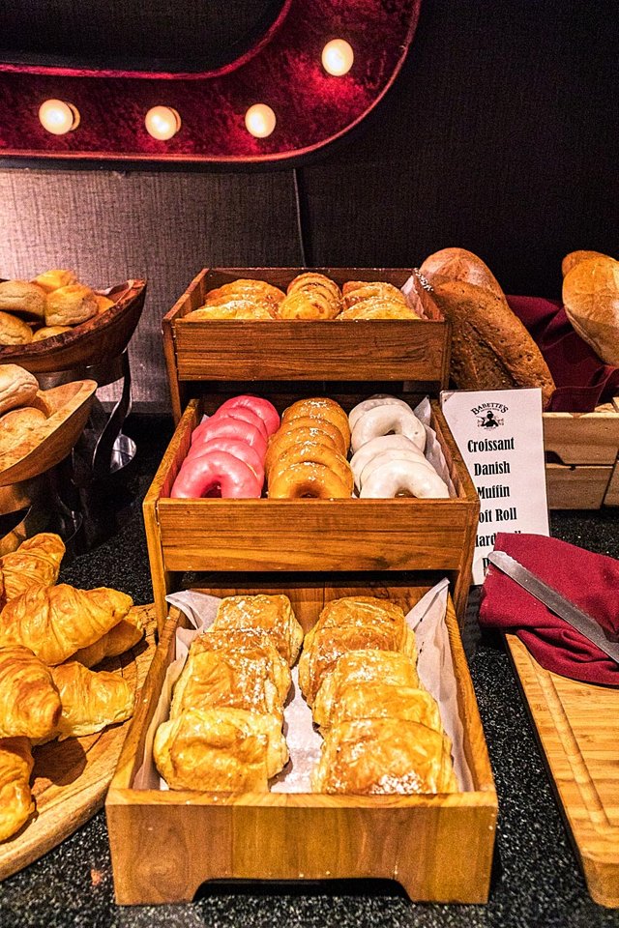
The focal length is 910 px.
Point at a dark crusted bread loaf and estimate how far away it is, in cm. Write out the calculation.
Position in the image: (489, 342)
Opposite edges: (440, 283), (545, 407)
Apparent size = sqrt((545 - 440)^2 + (407 - 283)^2) = 162 px
Real size: about 18.9 cm
Distance from the camera = focal length * real size / apparent size = 910 * 18.9 / 162 = 106.2 cm
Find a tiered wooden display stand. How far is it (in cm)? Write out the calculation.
Position in the image: (334, 567)
Opposite edges: (295, 268), (300, 877)
Apparent size = sqrt((300 - 295)^2 + (877 - 268)^2) = 609 px
Real size: about 52.9 cm
Distance from the camera = focal length * real size / apparent size = 910 * 52.9 / 609 = 79.0 cm
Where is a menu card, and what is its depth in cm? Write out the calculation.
Position in the image: (501, 461)
Opposite edges: (482, 581), (493, 390)
Apparent size = sqrt((493 - 482)^2 + (581 - 390)^2) = 191 px
Real size: about 21.1 cm
Distance from the camera = focal length * real size / apparent size = 910 * 21.1 / 191 = 100.5 cm
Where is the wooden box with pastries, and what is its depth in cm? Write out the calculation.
Position in the image: (307, 818)
Opposite edges: (106, 803), (492, 780)
Apparent size = sqrt((492 - 106)^2 + (803 - 780)^2) = 387 px
Real size: about 26.8 cm
Distance from the camera = focal length * real size / apparent size = 910 * 26.8 / 387 = 63.0 cm
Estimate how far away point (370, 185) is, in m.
1.270
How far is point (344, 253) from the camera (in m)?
1.322
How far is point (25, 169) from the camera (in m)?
1.237
